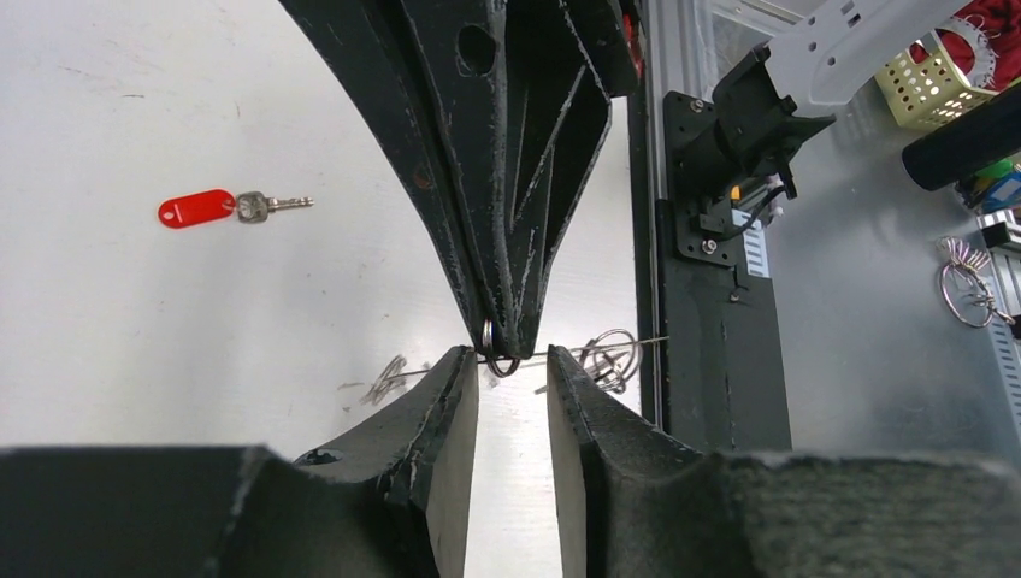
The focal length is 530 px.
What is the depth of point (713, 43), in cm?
62.4
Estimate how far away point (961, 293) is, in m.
0.626
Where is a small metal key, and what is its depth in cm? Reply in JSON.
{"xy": [257, 205], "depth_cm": 38.3}
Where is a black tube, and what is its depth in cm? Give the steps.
Position in the image: (951, 153)
Opposite edges: (958, 118), (985, 166)
Span in the image = √((985 - 958)² + (166 - 118)²) = 55 px
Actual span ≈ 6.6 cm
Distance from the camera = focal length × actual span / span in the image = 530 × 6.6 / 55 = 63.6 cm
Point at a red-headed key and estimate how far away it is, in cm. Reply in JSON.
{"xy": [193, 210], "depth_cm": 36.7}
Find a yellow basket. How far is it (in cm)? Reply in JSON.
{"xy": [930, 95], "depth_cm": 65.9}
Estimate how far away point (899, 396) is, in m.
0.538
